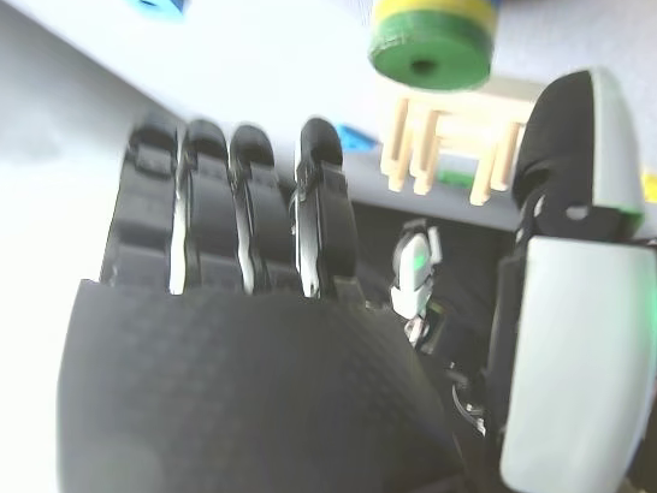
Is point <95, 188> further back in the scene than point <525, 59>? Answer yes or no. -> Yes.
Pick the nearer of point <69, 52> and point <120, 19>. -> Point <120, 19>.
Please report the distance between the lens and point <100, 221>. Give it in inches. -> 13.2 inches.
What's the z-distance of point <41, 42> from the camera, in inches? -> 10.0 inches.
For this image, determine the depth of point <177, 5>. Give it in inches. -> 7.1 inches.
